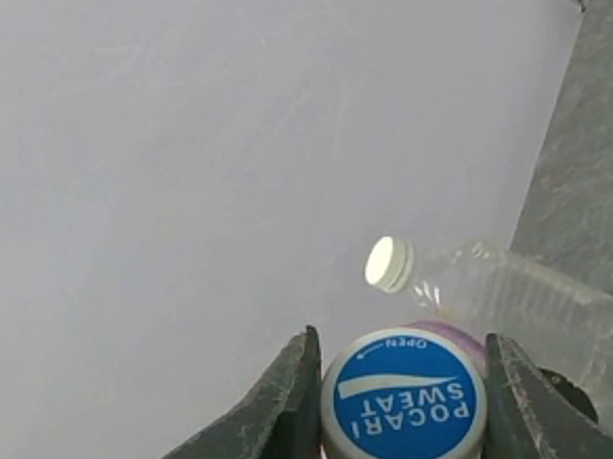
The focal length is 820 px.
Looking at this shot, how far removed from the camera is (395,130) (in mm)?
957

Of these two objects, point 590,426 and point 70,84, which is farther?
point 70,84

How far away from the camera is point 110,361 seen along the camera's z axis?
33.46 inches

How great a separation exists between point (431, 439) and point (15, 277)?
0.76m

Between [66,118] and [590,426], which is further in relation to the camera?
[66,118]

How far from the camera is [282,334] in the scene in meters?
0.89

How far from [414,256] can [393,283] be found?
2.5 centimetres

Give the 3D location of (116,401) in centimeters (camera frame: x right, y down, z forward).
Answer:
(-18.7, 17.2, 84.9)

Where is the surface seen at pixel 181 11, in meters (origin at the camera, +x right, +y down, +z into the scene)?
(-0.128, -0.230, 0.891)

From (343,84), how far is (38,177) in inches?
13.28

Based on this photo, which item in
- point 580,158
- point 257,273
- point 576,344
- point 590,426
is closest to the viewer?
point 590,426

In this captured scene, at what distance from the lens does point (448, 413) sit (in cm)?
13.1

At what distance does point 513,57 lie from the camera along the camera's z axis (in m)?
1.01

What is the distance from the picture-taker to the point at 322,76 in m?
0.93

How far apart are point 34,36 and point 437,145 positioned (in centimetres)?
44.8

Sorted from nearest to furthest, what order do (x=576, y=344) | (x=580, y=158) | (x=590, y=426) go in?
1. (x=590, y=426)
2. (x=576, y=344)
3. (x=580, y=158)

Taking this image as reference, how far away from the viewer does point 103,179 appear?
0.86 metres

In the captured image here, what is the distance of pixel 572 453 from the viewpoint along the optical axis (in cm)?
8.7

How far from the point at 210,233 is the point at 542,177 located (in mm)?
370

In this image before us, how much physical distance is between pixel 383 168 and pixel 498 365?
0.83m

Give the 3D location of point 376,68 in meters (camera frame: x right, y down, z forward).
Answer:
(0.084, -0.187, 0.954)

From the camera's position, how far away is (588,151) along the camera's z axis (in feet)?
2.73
